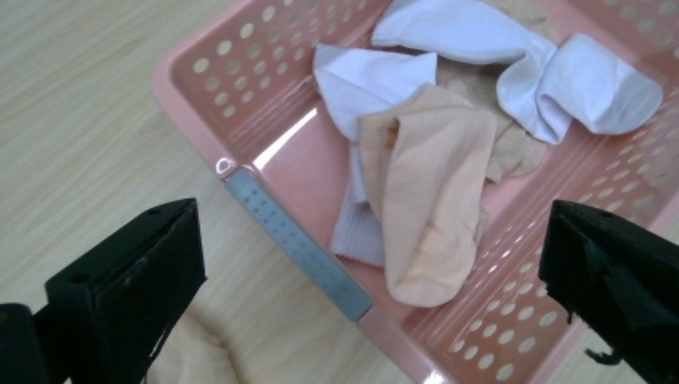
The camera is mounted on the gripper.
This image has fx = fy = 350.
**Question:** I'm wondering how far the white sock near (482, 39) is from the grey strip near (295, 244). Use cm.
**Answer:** 19.5 centimeters or so.

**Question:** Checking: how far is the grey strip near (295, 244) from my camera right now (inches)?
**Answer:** I'd estimate 5.6 inches.

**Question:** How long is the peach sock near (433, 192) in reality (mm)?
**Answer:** Best guess, 129 millimeters.

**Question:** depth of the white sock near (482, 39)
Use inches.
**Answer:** 9.3 inches, roughly.

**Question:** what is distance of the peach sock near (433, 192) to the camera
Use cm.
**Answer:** It's about 18.6 centimeters away.

